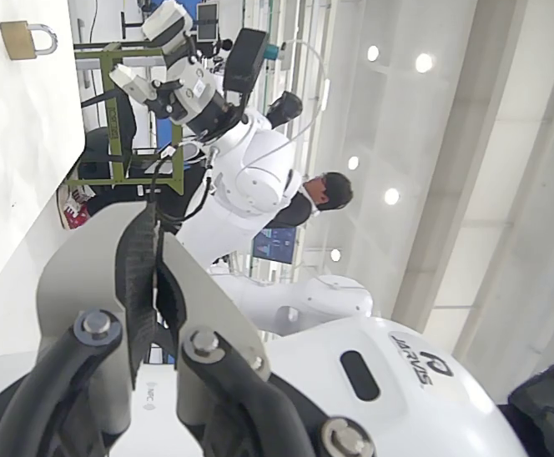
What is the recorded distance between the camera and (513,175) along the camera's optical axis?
4500 millimetres

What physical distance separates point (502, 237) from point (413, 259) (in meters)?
0.962

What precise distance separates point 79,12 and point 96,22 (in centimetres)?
43.0

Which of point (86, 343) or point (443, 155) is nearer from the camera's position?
point (86, 343)

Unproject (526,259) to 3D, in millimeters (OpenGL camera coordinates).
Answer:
(2334, -303, -4457)

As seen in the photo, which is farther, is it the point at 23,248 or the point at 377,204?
the point at 377,204

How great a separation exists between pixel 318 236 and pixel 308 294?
5721 mm

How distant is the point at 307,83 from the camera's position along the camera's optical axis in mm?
5798

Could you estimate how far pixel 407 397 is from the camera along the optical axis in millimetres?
411

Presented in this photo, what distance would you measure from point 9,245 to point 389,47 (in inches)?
224.49

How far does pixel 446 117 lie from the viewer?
15.900ft

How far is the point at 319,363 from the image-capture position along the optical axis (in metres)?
0.476

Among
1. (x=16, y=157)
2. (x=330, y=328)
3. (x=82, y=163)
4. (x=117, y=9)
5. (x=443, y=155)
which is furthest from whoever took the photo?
(x=443, y=155)

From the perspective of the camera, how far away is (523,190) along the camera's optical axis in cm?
448.9

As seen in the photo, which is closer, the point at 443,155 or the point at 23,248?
the point at 23,248

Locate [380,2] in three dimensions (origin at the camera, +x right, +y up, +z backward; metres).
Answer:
(1.271, 2.812, -5.448)

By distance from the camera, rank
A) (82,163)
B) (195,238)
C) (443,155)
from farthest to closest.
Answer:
(443,155) > (82,163) > (195,238)

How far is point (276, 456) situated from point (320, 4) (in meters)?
6.183

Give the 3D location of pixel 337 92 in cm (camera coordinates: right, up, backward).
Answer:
(81.5, 188.9, -598.2)

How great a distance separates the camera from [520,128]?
432.4cm

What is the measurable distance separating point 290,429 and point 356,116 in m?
6.151

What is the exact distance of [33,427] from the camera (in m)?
0.060

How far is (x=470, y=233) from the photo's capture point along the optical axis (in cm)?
467.0
